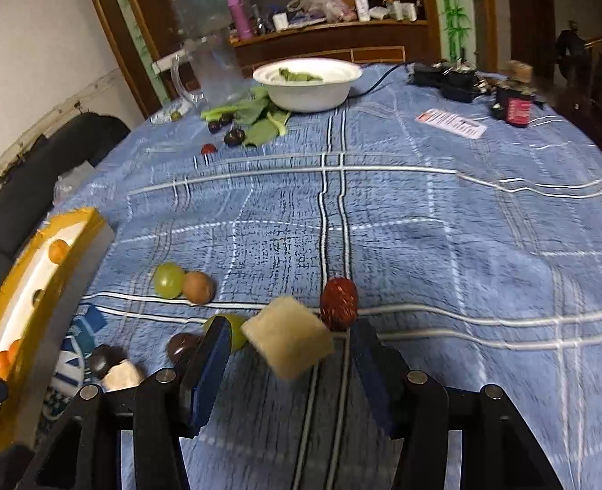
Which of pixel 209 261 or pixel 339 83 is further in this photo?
pixel 339 83

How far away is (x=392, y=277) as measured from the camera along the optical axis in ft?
0.509

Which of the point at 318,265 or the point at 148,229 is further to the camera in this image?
the point at 148,229

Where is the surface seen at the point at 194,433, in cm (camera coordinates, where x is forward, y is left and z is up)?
(5.8, 2.9, -5.2)

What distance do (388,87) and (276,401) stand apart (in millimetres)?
447

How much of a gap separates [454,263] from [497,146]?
187 millimetres

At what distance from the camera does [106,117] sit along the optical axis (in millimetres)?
996

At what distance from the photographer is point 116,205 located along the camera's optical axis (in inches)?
11.30

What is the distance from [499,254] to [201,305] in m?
0.195

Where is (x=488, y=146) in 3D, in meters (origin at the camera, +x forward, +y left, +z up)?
(0.230, -0.203, 0.106)

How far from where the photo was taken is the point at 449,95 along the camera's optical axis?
12.66 inches

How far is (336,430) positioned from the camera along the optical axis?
4.27 inches

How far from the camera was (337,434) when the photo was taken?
107 millimetres

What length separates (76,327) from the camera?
17.5cm

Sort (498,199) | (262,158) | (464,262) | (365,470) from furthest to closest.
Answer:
(262,158)
(498,199)
(464,262)
(365,470)

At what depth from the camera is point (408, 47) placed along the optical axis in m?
0.761

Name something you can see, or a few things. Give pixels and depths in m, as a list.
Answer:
- pale chunk (286, 343): 0.115 m

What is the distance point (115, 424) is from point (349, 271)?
14.4 cm
